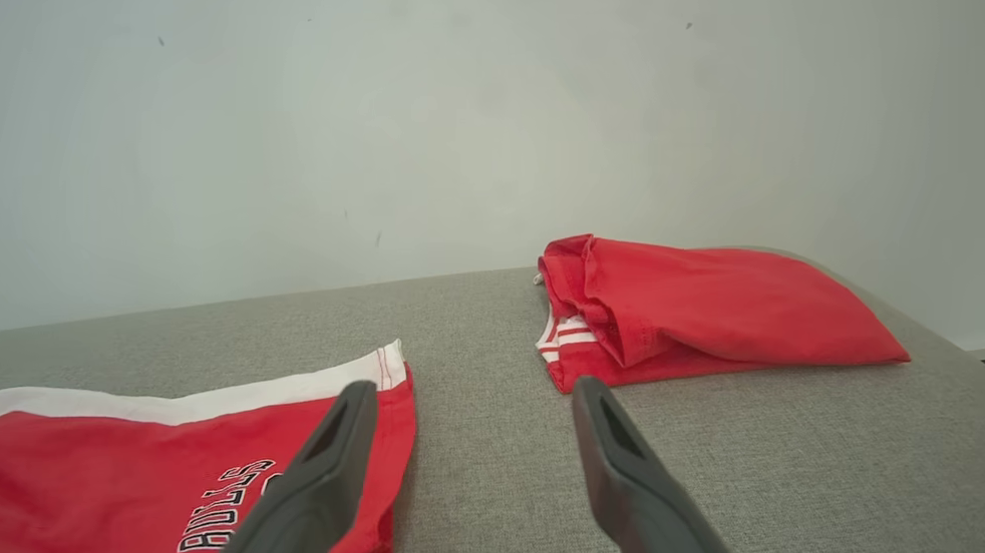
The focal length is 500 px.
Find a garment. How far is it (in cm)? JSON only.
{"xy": [667, 312], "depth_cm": 27.4}
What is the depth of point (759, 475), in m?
0.224
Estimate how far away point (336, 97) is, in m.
0.507
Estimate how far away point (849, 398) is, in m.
0.262
